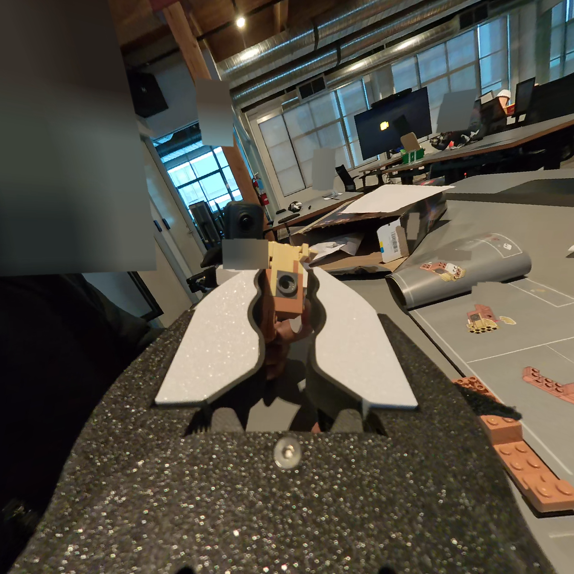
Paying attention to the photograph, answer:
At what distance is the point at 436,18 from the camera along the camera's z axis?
434.0cm

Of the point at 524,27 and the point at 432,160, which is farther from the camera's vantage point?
the point at 524,27

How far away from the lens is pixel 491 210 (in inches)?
18.79

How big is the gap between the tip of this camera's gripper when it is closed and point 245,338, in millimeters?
69

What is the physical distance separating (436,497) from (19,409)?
27.8 centimetres

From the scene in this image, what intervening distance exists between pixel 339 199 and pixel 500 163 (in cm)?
147.4

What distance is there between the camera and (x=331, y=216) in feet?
1.962

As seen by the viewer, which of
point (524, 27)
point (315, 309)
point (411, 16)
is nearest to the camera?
point (315, 309)

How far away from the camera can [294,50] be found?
151.71 inches

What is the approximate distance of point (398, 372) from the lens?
0.234 feet

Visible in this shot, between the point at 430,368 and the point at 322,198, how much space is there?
8.563 feet

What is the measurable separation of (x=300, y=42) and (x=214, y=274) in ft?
17.161

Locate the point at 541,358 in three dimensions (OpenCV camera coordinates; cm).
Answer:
(18.7, 5.2, 17.7)

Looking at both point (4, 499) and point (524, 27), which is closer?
point (4, 499)

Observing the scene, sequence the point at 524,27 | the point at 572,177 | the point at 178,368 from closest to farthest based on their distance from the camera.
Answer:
the point at 178,368
the point at 572,177
the point at 524,27

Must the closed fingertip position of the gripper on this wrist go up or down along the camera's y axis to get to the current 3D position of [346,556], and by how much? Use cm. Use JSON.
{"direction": "down", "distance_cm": 5.2}

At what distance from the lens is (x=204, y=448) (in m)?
0.050

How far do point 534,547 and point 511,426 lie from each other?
0.128 metres

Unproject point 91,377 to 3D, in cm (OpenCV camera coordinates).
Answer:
(-20.7, 9.5, 25.5)

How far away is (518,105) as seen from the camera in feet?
9.207

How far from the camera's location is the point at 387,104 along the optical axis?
4.915 m

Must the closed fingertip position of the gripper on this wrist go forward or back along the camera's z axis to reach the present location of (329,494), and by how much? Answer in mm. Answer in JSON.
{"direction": "back", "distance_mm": 100}

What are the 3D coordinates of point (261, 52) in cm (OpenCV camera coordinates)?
(-40.0, -366.9, 376.8)

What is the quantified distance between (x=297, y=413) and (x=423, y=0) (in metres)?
6.445

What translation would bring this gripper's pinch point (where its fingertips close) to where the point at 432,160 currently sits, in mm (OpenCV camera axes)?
(1582, -1364, 2480)

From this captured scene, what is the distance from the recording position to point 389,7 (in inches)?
144.89

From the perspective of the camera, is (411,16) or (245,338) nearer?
(245,338)
